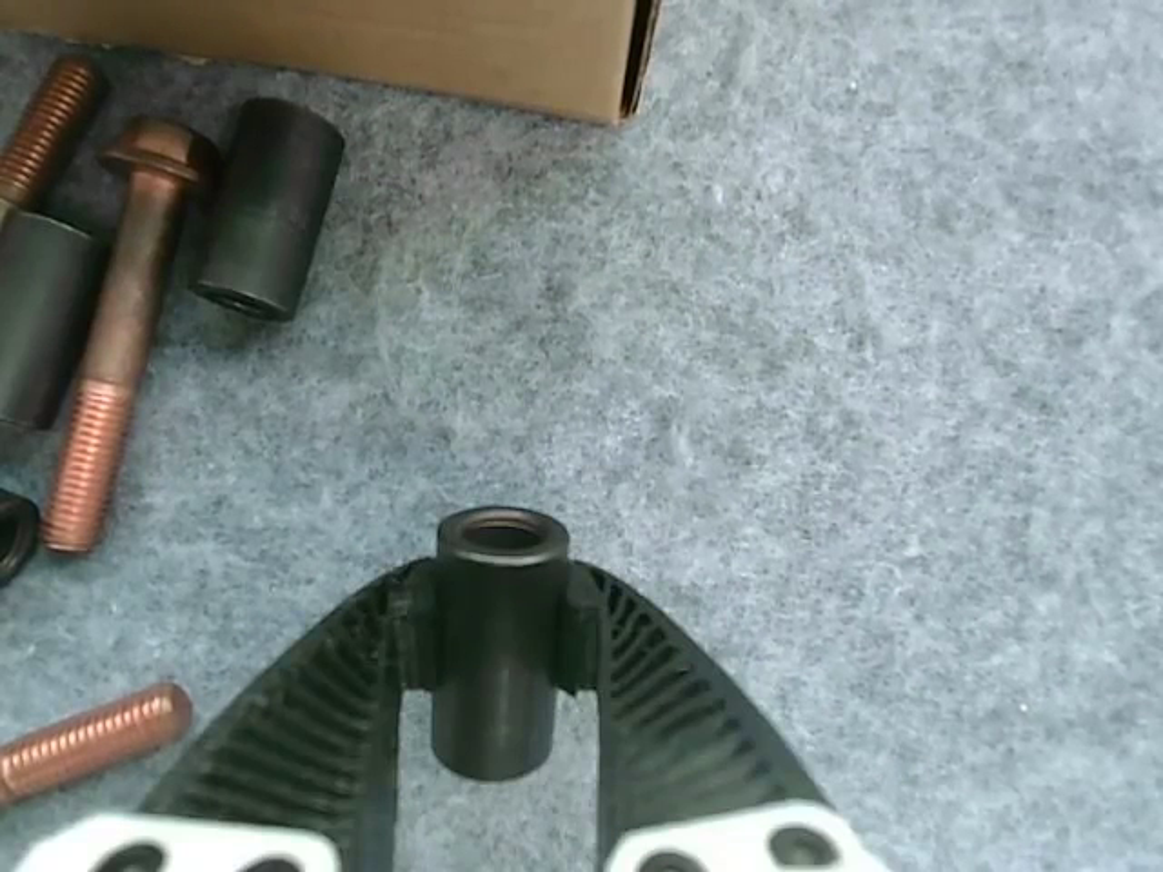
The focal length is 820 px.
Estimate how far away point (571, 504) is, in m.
0.15
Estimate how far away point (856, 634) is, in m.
0.15
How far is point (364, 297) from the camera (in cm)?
15.4
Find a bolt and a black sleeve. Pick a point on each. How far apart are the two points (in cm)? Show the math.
Bolt: pixel (119, 327), depth: about 14.4 cm
Black sleeve: pixel (495, 711), depth: about 11.7 cm
Gap across the image: about 9.0 cm
Depth gap = 14.4 - 11.7 = 2.7 cm
Straight-line distance = sqrt(gap across the image^2 + depth gap^2) = sqrt(9.0^2 + 2.7^2) = 9.4 cm
